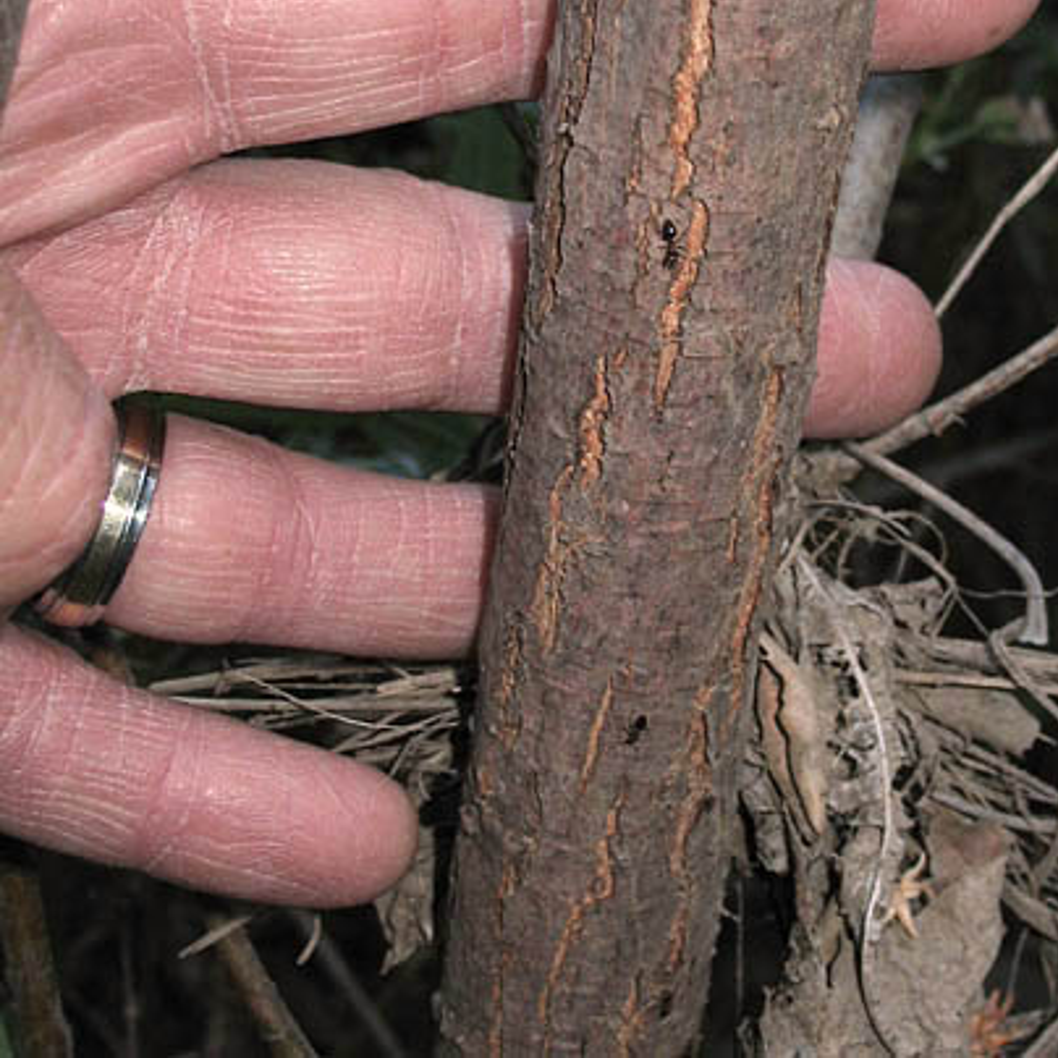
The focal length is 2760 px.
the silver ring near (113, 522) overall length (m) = 0.022
